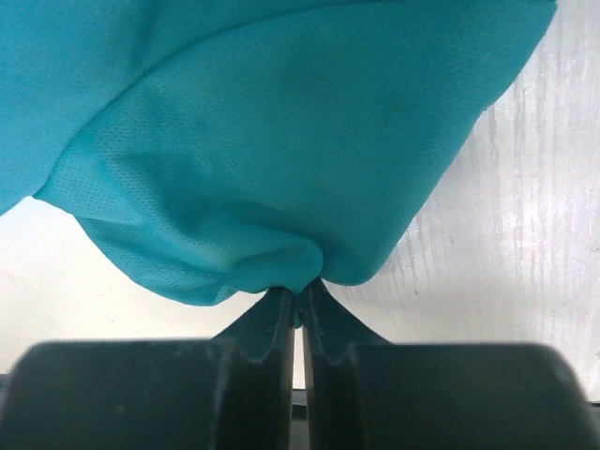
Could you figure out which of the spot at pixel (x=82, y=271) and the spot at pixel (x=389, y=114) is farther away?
The spot at pixel (x=82, y=271).
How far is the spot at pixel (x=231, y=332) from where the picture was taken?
83 mm.
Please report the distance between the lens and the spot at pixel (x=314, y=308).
97 mm.
